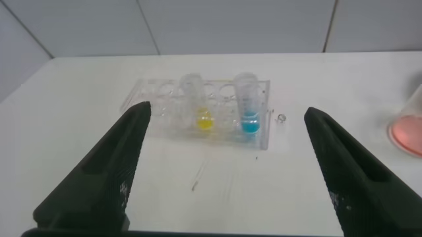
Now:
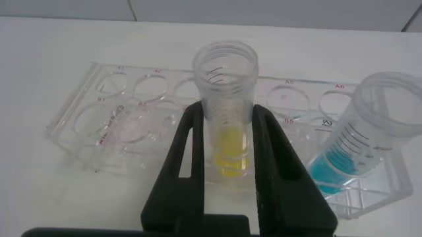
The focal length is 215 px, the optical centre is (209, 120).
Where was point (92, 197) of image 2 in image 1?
hidden
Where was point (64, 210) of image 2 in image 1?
hidden
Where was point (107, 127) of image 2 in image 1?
hidden
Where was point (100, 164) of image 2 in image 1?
hidden
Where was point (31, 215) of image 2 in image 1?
hidden
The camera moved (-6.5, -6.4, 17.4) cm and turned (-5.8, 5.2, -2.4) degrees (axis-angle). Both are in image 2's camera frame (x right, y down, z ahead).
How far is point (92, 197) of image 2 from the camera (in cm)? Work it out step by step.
Same point in image 1: hidden, so can't triangulate
Depth ≈ 20.1 cm
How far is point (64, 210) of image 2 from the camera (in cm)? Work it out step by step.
Same point in image 1: hidden, so can't triangulate
Depth ≈ 19.6 cm
